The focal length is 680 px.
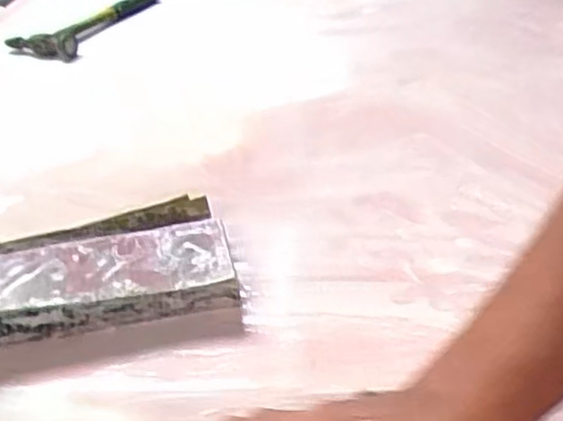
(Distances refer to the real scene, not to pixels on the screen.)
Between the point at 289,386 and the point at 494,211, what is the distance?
9.43 inches

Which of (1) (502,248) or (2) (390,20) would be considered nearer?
(1) (502,248)

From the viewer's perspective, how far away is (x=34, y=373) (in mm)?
435

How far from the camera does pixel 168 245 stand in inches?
19.73

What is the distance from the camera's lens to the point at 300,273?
0.50 m

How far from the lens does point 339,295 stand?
0.48 m

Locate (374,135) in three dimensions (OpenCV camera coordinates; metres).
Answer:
(0.088, -0.071, 0.648)

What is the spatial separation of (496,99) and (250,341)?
0.40m

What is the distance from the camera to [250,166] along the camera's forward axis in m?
0.62

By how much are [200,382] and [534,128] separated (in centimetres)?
41.4

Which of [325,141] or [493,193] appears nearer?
[493,193]

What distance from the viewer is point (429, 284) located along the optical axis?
19.48 inches

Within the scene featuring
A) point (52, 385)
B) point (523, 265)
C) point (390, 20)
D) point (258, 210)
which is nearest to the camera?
point (523, 265)

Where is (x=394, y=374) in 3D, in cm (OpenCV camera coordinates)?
(7.0, 10.2, 42.4)

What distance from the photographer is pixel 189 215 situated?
0.53 meters

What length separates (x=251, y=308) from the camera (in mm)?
467

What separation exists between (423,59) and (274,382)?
483 millimetres

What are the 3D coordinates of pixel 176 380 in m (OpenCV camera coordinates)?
(-0.066, 0.107, 0.425)

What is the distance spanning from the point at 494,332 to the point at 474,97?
42.8 centimetres

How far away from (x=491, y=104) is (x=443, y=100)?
4.7cm

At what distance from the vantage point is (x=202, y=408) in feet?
1.35

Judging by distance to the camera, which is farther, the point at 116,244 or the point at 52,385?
the point at 116,244

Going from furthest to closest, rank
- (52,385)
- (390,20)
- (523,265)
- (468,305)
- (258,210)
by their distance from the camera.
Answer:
1. (390,20)
2. (258,210)
3. (468,305)
4. (52,385)
5. (523,265)
